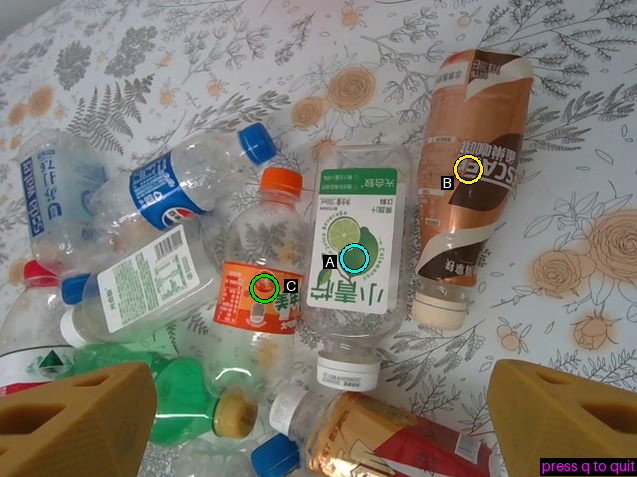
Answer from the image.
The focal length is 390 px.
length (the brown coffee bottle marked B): 6.4 inches.
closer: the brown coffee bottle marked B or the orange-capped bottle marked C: The brown coffee bottle.
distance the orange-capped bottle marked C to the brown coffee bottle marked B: 5.6 inches.
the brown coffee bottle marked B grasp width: 2.0 inches.
